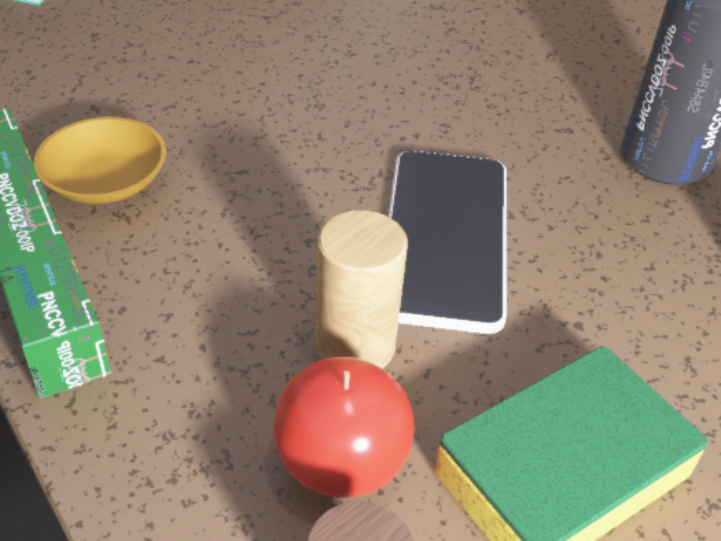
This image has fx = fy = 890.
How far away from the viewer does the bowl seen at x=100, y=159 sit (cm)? 60.6 centimeters.
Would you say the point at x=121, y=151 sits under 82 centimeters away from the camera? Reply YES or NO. YES.
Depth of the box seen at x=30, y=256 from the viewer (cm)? 48.3 centimeters.
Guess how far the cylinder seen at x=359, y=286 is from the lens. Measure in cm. 44.0 centimeters.
